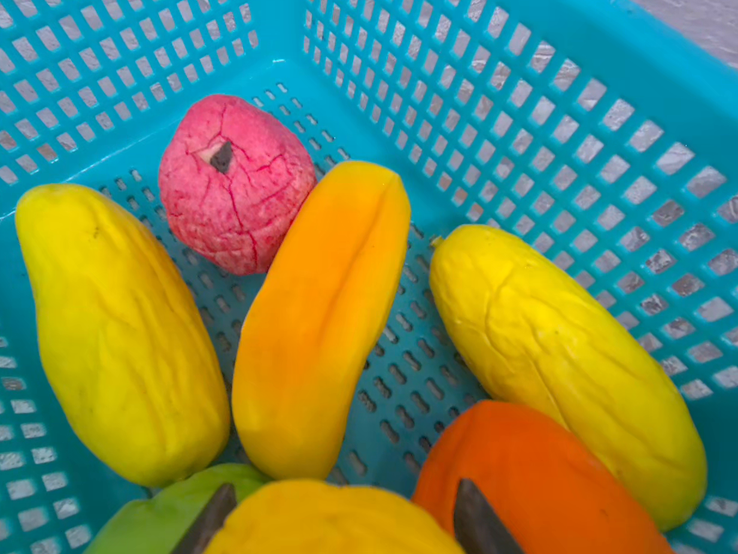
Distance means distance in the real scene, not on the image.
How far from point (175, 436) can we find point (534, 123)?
16.8 centimetres

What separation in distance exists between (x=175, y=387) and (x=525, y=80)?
0.532ft

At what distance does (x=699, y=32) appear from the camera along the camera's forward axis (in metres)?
0.291

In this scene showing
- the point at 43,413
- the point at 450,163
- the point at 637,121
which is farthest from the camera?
the point at 450,163

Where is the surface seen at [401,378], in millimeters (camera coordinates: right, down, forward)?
(14, 43, 186)

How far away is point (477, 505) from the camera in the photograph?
85mm

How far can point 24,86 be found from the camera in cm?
17.8

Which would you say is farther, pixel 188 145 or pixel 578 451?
pixel 188 145

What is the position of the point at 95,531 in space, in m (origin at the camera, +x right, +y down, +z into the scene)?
(-0.101, 0.088, 0.142)

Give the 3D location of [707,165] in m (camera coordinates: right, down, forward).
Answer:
(0.101, -0.031, 0.128)

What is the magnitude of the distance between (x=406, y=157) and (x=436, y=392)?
11.3 centimetres

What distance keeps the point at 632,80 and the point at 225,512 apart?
0.516 ft

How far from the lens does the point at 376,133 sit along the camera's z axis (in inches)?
8.85

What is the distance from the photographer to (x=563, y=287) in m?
0.157

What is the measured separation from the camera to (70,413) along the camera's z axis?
129 millimetres

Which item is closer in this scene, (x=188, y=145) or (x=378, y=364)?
(x=188, y=145)

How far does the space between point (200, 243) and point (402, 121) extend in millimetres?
115

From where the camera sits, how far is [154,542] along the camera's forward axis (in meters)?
0.098

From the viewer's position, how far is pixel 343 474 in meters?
0.168

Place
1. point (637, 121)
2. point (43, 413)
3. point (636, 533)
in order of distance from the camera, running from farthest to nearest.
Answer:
point (43, 413) > point (637, 121) > point (636, 533)

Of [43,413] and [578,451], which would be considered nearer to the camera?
[578,451]

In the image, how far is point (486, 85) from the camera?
0.164 meters

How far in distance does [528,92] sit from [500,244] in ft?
0.182
